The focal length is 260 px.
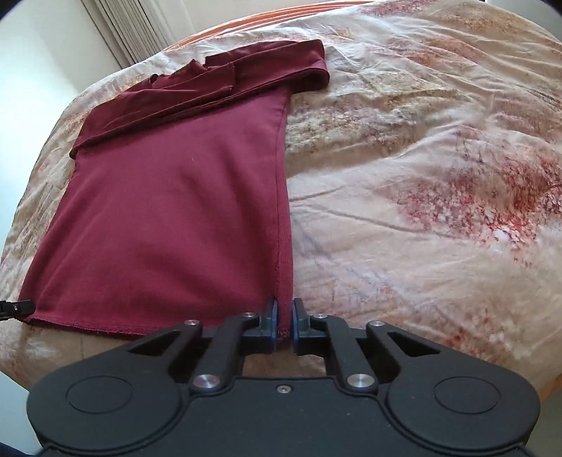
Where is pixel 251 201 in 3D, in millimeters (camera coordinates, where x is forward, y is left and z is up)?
(216, 28, 34)

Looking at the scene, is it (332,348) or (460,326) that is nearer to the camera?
(332,348)

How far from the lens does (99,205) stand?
0.973 feet

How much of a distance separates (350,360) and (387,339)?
0.065 feet

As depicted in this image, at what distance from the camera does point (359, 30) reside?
1.503 feet

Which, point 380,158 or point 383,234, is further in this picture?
point 380,158

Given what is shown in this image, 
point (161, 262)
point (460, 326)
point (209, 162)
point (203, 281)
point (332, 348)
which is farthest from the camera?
point (209, 162)

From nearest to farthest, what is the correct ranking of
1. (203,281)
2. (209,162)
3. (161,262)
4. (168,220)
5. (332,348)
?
(332,348)
(203,281)
(161,262)
(168,220)
(209,162)

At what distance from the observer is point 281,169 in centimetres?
23.7

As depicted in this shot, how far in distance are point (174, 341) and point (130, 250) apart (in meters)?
0.195

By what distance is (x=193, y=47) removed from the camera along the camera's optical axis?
1.654ft

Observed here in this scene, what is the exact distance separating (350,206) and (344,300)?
85mm

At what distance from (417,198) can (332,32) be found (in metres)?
0.547

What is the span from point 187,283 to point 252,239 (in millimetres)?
60

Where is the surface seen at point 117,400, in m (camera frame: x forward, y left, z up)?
(0.042, 0.038, -0.036)

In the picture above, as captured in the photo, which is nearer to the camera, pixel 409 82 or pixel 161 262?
pixel 161 262

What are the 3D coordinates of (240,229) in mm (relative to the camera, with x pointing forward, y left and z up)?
(209, 36, 11)

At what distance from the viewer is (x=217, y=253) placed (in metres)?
0.200

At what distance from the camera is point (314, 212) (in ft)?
0.708

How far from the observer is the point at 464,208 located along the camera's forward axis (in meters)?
0.191

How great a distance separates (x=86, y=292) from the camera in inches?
8.33

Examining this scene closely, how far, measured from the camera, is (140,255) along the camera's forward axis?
8.62 inches

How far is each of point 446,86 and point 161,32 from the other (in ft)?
8.747
